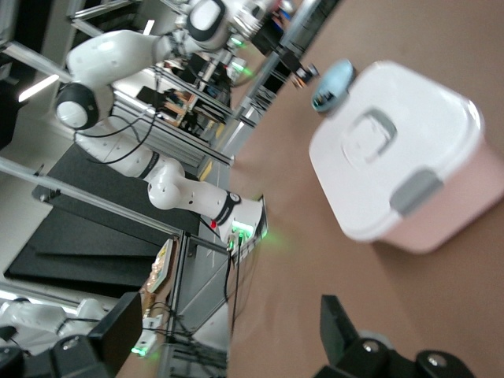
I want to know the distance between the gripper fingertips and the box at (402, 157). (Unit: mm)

361 mm

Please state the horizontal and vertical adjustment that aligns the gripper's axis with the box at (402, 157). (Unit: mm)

223 mm right / 75 mm up

